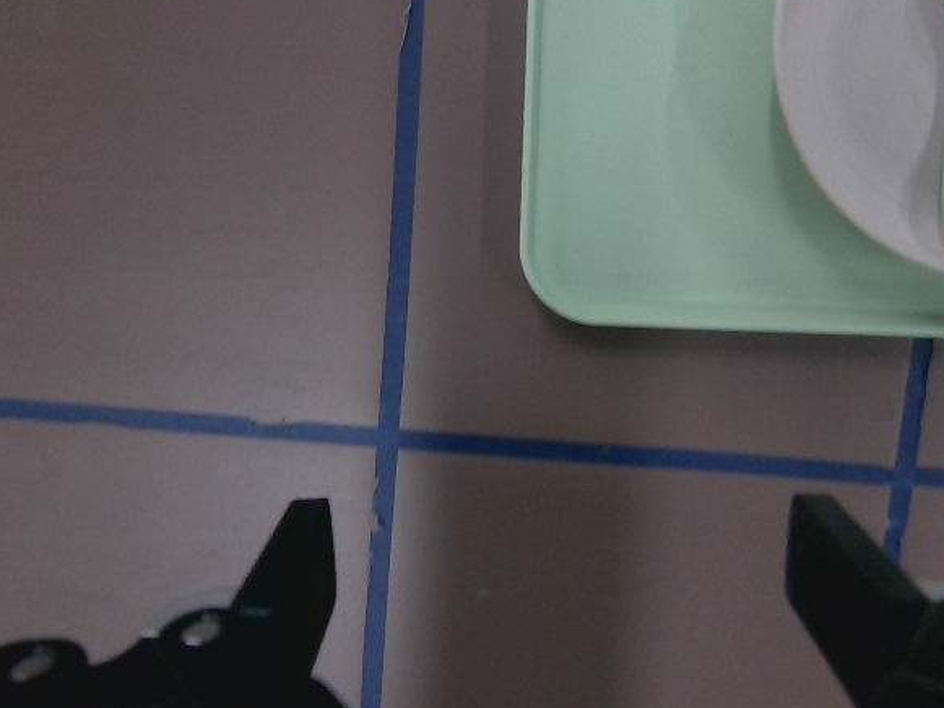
[request] How far in the gripper's pointing direction does the plate seen at (865, 20) lie beyond the fingertips?
1: 419 mm
2: 202 mm
[reply] 2
[request] Do you need to move left to be aligned with the plate seen at (865, 20)?
1: No
2: Yes
[reply] 1
[request] In the tool frame, what's the up-or-down component of the offset to the plate seen at (865, 20) from the tool axis?
1: down: 138 mm
2: up: 138 mm
[reply] 2
